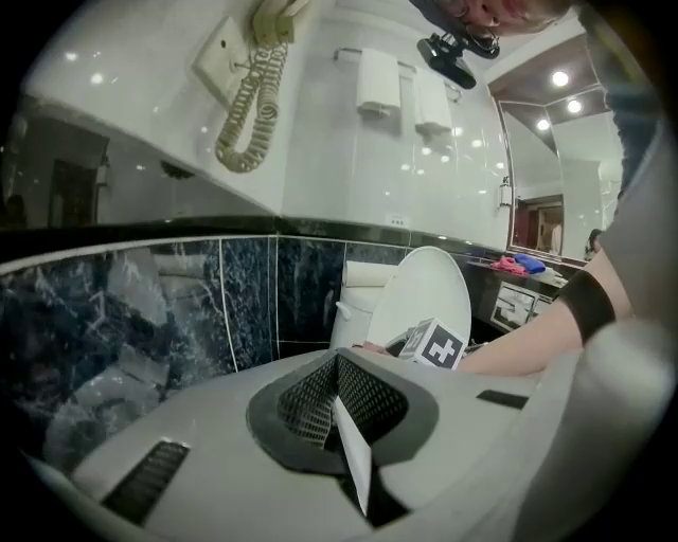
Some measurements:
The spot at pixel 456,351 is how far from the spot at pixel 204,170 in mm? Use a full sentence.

Between the spot at pixel 204,170 and the spot at pixel 456,351, the distance is 362 mm.

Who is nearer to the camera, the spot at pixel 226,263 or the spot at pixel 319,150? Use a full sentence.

Comparing the spot at pixel 226,263 and the spot at pixel 319,150, the smaller distance from the camera belongs to the spot at pixel 226,263.

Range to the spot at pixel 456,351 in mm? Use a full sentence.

The depth of the spot at pixel 456,351 is 173 mm.

